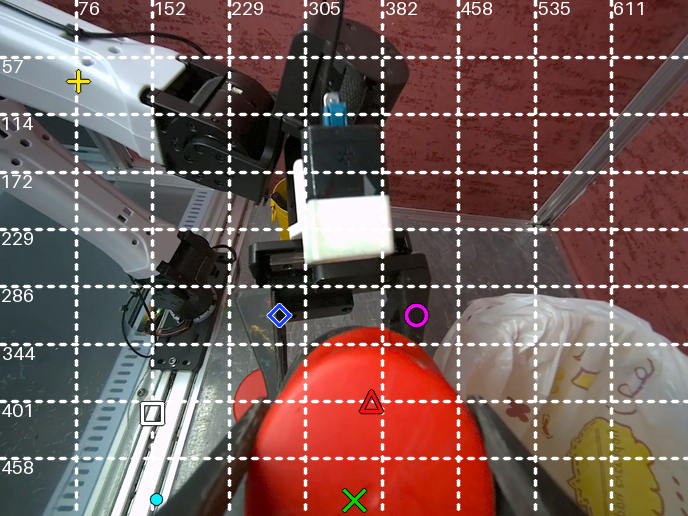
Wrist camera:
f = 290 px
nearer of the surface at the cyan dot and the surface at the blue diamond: The surface at the blue diamond.
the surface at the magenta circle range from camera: 16.8 cm.
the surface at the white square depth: 42.6 cm.
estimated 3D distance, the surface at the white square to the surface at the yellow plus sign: 39.9 cm.
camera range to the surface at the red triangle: 7.6 cm.
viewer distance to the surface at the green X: 7.0 cm.
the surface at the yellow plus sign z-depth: 18.6 cm.
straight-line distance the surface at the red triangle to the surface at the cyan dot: 45.8 cm.
